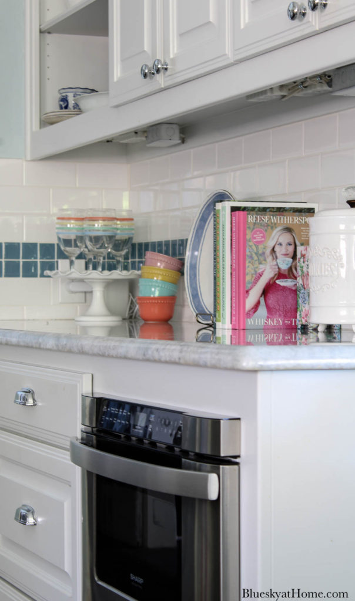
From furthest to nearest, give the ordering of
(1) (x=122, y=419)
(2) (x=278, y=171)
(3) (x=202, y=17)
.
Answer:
1. (2) (x=278, y=171)
2. (3) (x=202, y=17)
3. (1) (x=122, y=419)

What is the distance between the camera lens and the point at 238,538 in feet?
3.71

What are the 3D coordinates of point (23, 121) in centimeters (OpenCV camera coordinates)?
(-52, -60, 257)

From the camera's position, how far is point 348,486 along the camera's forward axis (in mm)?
1133

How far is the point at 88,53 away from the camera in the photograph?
2605 mm

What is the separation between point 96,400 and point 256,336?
328 millimetres

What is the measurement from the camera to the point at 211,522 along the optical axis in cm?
115

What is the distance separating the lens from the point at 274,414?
3.59 feet

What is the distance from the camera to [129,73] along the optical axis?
1.96 meters

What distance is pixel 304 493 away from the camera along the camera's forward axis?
1112mm

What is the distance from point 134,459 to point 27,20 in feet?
5.84

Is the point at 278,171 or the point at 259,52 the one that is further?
the point at 278,171

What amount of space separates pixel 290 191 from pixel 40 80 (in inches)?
43.0

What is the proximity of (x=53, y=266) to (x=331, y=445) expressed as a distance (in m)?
1.65

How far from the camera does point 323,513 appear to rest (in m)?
1.12

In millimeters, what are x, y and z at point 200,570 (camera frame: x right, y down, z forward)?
(36, 415, 1171)

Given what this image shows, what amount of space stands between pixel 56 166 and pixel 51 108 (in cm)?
20

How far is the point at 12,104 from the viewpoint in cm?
257

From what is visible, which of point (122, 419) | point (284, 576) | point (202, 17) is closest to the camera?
point (284, 576)

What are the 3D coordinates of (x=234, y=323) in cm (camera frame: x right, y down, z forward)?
(12, 5, 165)

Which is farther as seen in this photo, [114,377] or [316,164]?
[316,164]

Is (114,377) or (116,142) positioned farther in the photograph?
(116,142)

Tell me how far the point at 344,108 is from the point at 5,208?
126 centimetres
